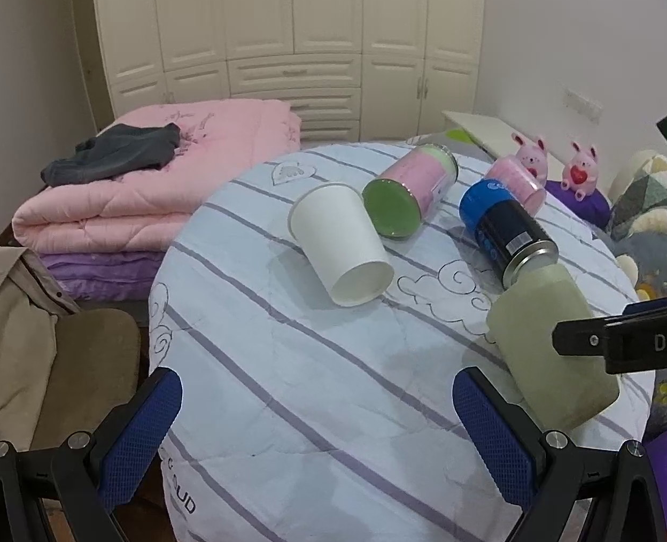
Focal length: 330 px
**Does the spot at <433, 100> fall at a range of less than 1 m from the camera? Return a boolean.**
False

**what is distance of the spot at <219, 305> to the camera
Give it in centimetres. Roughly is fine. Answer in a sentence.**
Along the camera's viewing axis, the spot at <219, 305> is 26 cm out.

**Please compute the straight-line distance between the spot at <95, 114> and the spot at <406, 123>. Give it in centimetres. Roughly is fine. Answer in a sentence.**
The vector from the spot at <95, 114> to the spot at <406, 123> has a length of 313 cm.

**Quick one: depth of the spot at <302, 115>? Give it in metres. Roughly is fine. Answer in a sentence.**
Relative to the camera, the spot at <302, 115> sits at a depth of 1.86 m.

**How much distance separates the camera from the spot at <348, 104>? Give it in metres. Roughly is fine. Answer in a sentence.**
In this image, the depth of the spot at <348, 104> is roughly 1.85 m.

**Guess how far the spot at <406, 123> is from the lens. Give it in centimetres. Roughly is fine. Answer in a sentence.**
Relative to the camera, the spot at <406, 123> sits at a depth of 197 cm.

